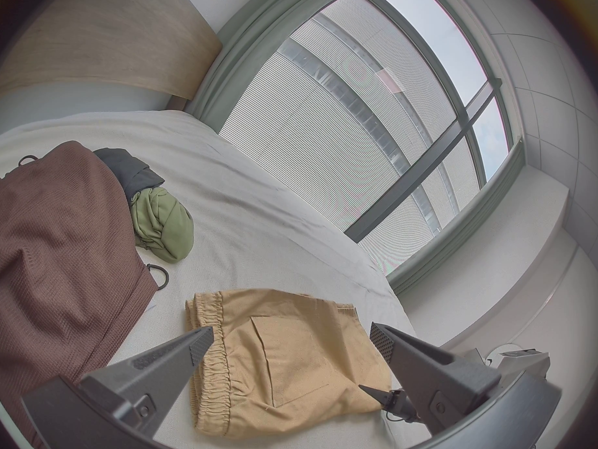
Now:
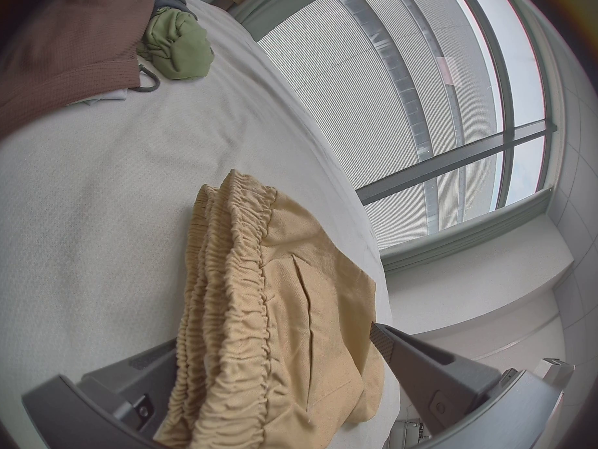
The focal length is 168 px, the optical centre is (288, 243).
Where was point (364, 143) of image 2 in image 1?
[342, 184]
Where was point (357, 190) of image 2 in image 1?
[348, 229]
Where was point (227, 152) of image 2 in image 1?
hidden
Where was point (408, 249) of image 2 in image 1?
[420, 259]
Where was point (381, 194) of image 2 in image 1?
[376, 221]
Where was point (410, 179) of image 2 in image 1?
[396, 198]
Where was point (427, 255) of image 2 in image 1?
[440, 256]
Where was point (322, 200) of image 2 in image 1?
[313, 283]
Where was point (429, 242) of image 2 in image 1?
[437, 244]
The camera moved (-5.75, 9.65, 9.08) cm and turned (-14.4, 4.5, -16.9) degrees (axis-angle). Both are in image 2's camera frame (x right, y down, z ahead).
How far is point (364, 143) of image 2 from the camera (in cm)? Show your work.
Same point in image 1: (342, 184)
Lens distortion: too large to triangulate
Depth by eye ≈ 106.5 cm
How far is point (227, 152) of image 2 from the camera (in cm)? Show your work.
Same point in image 1: hidden, so can't triangulate
Depth by eye ≈ 15.6 cm
